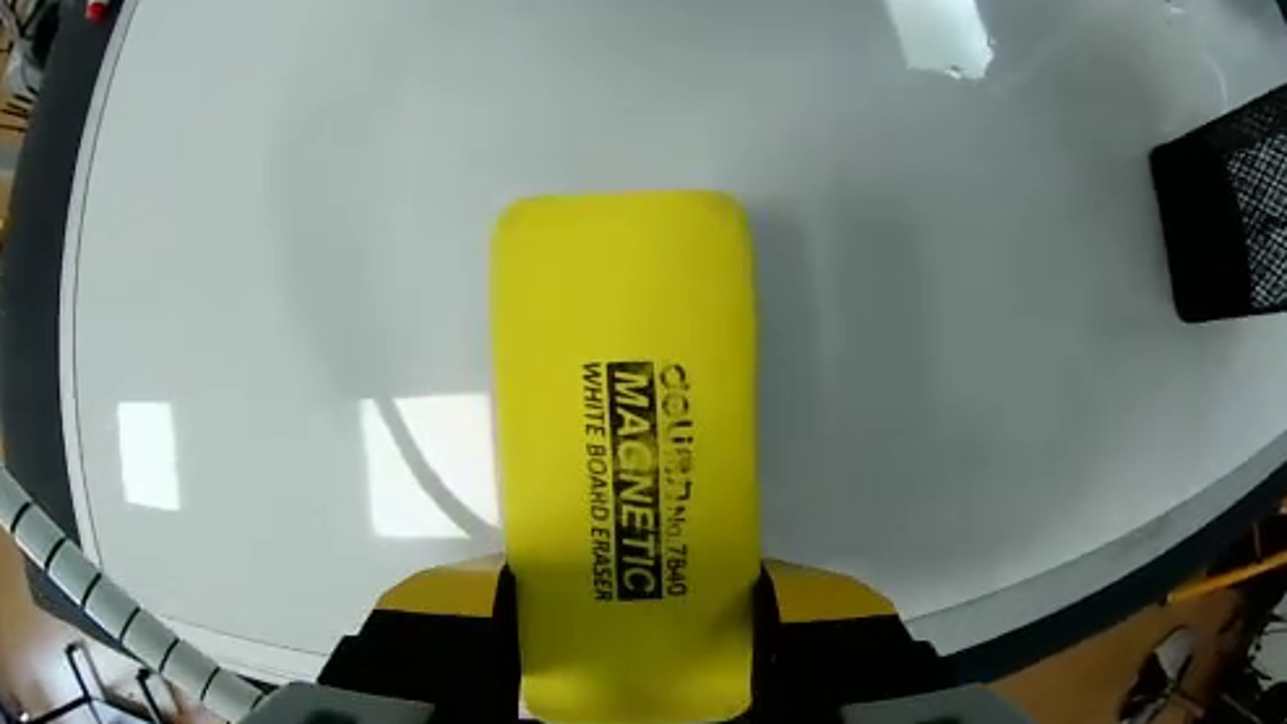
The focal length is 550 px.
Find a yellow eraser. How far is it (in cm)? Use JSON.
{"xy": [618, 290], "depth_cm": 9.2}
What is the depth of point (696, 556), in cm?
8.9
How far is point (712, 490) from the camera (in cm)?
9.0
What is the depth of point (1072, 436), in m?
0.13
